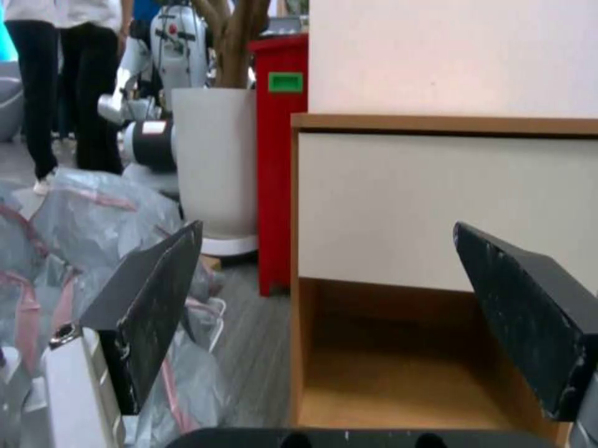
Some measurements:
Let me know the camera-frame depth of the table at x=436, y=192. 36.2 cm
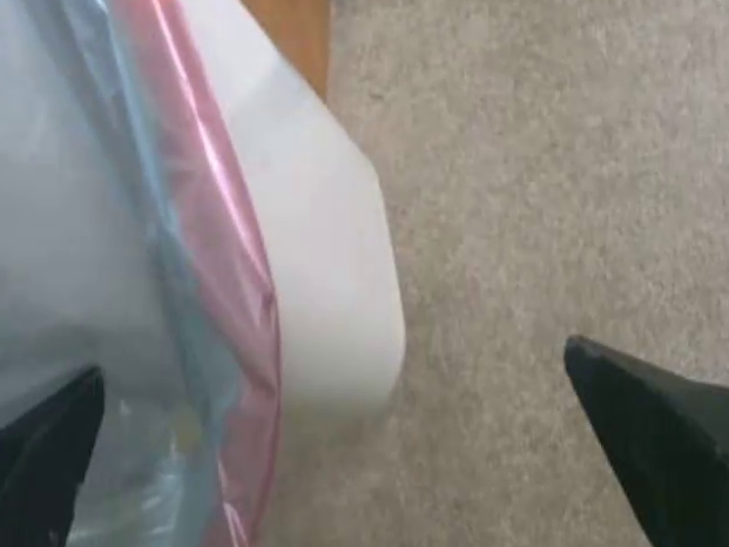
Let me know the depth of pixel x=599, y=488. 39.9 cm
